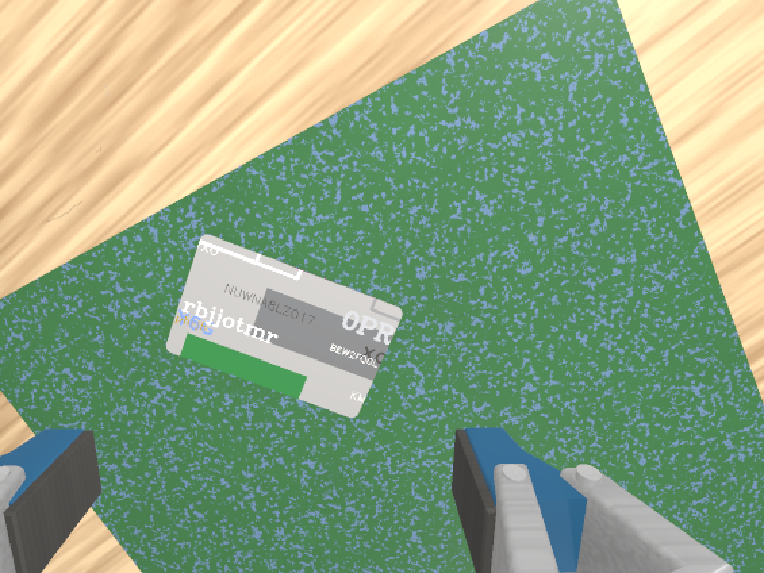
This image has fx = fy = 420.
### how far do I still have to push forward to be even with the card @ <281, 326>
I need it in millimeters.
Around 72 mm forward.

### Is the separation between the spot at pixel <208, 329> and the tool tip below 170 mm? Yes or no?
Yes

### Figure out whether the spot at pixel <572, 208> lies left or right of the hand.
Right, I think.

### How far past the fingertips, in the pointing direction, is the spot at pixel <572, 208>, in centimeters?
6.9 cm forward.

